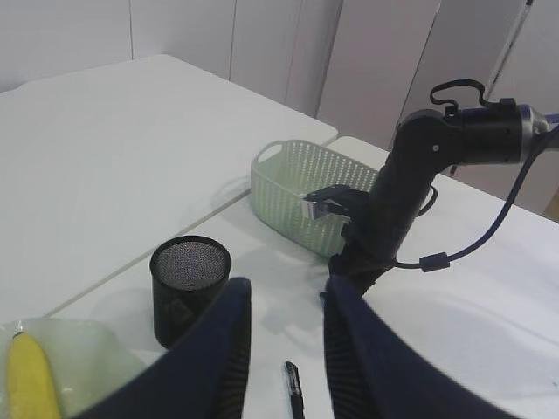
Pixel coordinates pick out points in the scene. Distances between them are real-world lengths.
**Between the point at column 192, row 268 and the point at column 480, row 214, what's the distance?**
About 57.8 cm.

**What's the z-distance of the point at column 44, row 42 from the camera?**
Roughly 97.2 cm from the viewpoint.

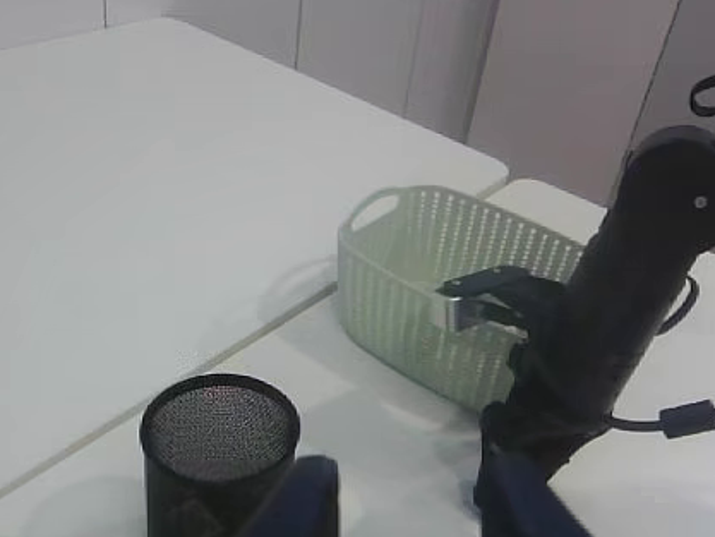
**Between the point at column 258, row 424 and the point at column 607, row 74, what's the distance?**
About 171.2 cm.

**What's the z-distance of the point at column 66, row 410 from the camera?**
Roughly 59.3 cm from the viewpoint.

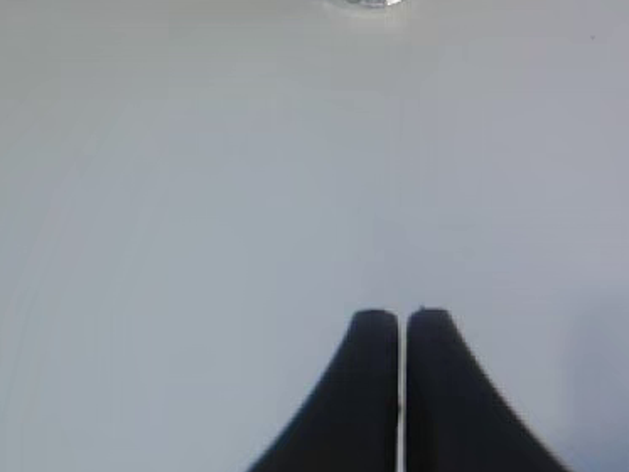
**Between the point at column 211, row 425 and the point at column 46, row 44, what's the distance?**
About 25.6 cm.

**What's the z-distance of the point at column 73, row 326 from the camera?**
Roughly 39.0 cm from the viewpoint.

